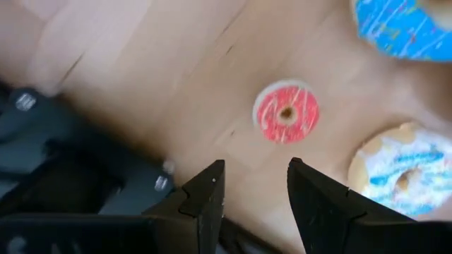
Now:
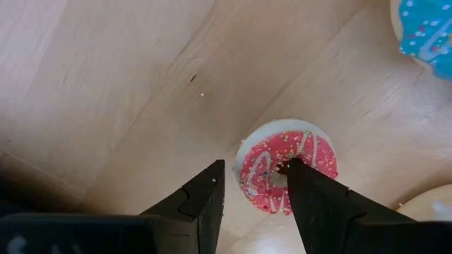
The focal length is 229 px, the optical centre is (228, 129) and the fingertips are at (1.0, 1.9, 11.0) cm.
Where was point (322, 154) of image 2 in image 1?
[310, 103]
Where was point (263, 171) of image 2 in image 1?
[271, 112]
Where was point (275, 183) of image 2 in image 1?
[279, 121]
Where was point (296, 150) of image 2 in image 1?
[293, 99]
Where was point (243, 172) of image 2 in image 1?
[259, 112]
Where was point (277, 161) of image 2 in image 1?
[281, 106]
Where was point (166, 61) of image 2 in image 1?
[211, 38]
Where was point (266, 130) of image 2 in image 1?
[275, 85]
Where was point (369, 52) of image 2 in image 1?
[340, 36]
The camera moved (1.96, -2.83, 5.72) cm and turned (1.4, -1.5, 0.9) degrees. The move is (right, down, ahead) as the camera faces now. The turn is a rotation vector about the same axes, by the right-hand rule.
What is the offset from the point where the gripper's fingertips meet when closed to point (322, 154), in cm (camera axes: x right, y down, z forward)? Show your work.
Same point in image 1: (310, 103)
Lens distortion: small
Without the rotation = (310, 103) rotated by (-1.4, 1.5, -0.9) degrees = (316, 107)
Disparity in y = 107 - 154 = -47 px
Pixels from centre = 107 - 129 = -22 px
Depth = (focal length × move down - pixels from centre × move ahead) / disparity = (229 × (-2.83) - (-22) × 5.72) / (-47) = (-648.07 - (-125.84)) / (-47) = -522.23 / (-47) = 11.1 cm
Right of the camera = (x - centre x) × depth / focal length = (322 - 228) × 11.1 / 229 = 4.6 cm
Down from the camera = (y - centre y) × depth / focal length = (154 - 129) × 11.1 / 229 = 1.2 cm
From the fingertips = (right, down, depth) - fingertips = (4.6, 1.2, 11.1) - (1.0, 1.9, 11.0) = (3.6, -0.7, 0.1) cm
Between the fingers? maybe
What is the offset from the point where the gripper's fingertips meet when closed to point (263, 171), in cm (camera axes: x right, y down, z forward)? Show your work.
Same point in image 1: (271, 112)
Lens distortion: small
Without the rotation = (271, 112) rotated by (-1.4, 1.5, -0.9) degrees = (277, 117)
Disparity in y = 117 - 171 = -54 px
Pixels from centre = 117 - 129 = -12 px
Depth = (focal length × move down - pixels from centre × move ahead) / disparity = (229 × (-2.83) - (-12) × 5.72) / (-54) = (-648.07 - (-68.64)) / (-54) = -579.43 / (-54) = 10.7 cm
Right of the camera = (x - centre x) × depth / focal length = (263 - 228) × 10.7 / 229 = 1.6 cm
Down from the camera = (y - centre y) × depth / focal length = (171 - 129) × 10.7 / 229 = 2.0 cm
From the fingertips = (right, down, depth) - fingertips = (1.6, 2.0, 10.7) - (1.0, 1.9, 11.0) = (0.6, 0.1, -0.3) cm
Between the fingers? yes
